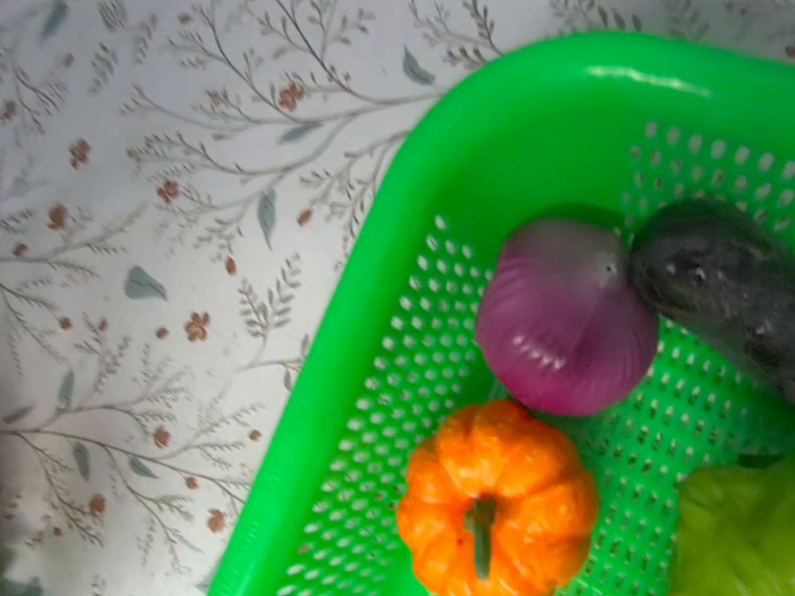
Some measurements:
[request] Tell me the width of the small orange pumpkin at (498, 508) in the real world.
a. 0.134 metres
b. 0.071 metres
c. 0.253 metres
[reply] b
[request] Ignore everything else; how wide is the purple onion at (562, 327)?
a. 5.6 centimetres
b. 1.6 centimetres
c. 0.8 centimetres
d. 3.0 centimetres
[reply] a
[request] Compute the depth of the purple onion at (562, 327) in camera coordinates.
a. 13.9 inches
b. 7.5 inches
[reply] b
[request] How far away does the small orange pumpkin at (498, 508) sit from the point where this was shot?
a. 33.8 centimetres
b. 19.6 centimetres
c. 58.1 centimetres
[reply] b
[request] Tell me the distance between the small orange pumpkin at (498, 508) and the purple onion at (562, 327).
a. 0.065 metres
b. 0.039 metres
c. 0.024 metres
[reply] a
